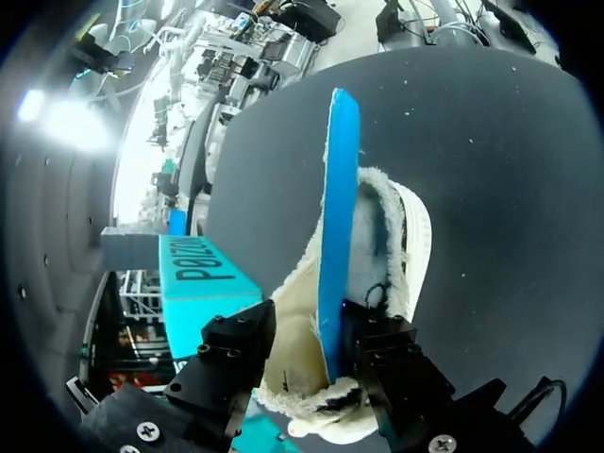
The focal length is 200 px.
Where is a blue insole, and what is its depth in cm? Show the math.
Pixel: (338, 236)
Endpoints: (321, 234), (351, 235)
Apparent span = sqrt((351 - 321)^2 + (235 - 234)^2) = 30 px
Actual span ≈ 1.3 cm
Depth = focal length * actual span / apparent span = 200 * 1.3 / 30 = 8.7 cm
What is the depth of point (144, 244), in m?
1.243
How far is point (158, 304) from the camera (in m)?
2.955
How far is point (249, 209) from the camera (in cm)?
34.8
